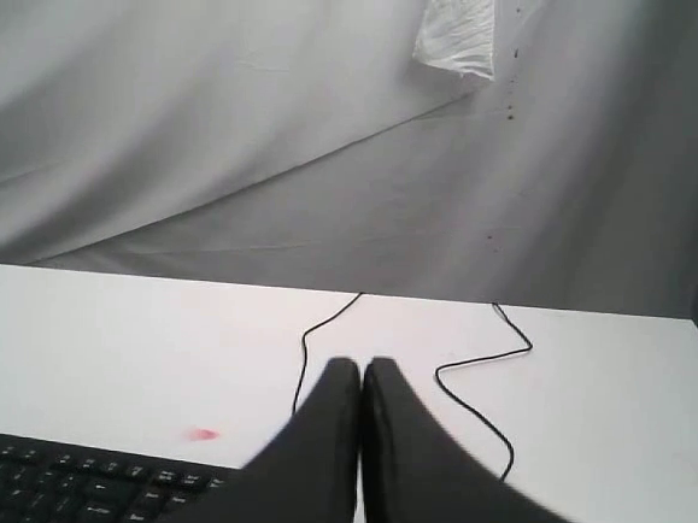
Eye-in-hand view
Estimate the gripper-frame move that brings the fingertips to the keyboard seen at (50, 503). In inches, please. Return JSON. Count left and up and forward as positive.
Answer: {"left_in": 7.7, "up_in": -8.1, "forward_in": 8.3}
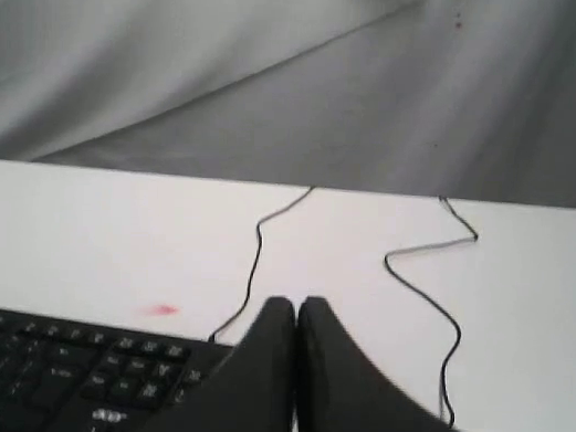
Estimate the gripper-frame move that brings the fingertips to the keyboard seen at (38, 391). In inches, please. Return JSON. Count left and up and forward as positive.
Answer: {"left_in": 6.2, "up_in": -6.1, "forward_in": 7.4}
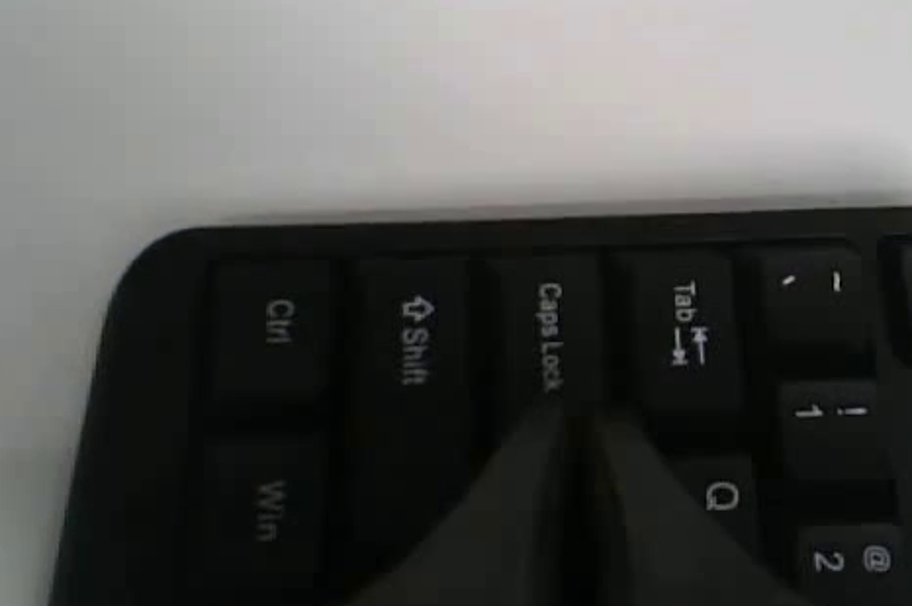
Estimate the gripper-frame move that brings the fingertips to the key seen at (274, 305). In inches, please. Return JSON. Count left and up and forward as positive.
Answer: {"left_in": 1.6, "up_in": 0.8, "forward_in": 0.9}
